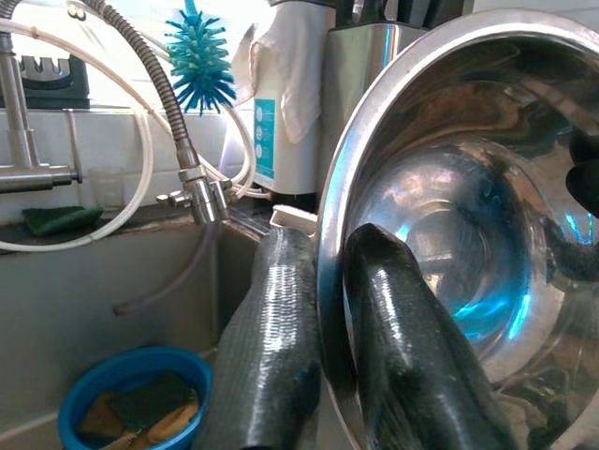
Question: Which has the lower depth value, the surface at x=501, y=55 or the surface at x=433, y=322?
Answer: the surface at x=433, y=322

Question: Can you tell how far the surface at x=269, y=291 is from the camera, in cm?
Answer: 6.8 centimetres

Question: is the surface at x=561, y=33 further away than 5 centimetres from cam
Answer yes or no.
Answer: yes

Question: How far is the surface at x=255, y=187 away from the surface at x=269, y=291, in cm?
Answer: 49.4 centimetres

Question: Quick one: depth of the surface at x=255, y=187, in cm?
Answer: 55.3 centimetres

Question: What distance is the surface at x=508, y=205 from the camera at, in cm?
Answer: 16.1 centimetres

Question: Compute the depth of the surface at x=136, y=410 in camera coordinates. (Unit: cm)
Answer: 44.1 centimetres

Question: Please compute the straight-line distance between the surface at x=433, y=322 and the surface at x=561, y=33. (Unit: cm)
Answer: 10.3 centimetres

